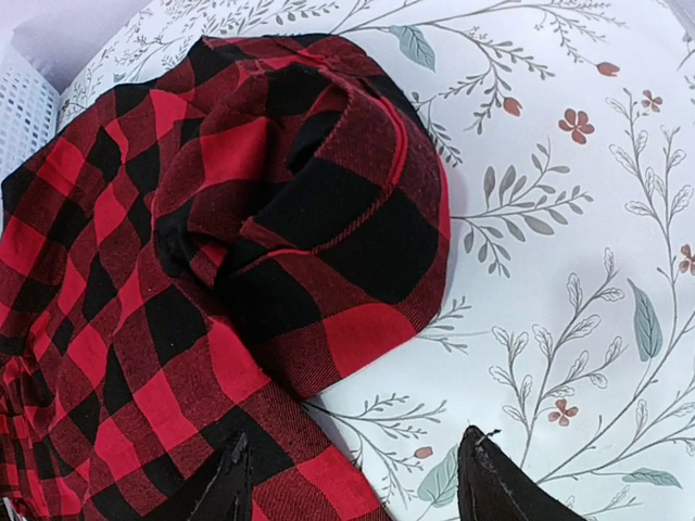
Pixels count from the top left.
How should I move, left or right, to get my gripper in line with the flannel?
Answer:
left
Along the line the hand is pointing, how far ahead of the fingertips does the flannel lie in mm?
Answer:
91
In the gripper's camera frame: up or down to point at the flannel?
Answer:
up
